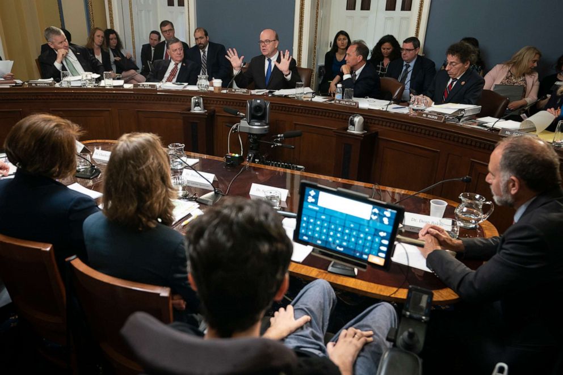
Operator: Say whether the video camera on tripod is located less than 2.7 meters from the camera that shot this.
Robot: No.
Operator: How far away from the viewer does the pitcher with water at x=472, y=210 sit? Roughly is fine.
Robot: ~2.7 meters.
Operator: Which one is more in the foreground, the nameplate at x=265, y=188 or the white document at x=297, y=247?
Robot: The white document.
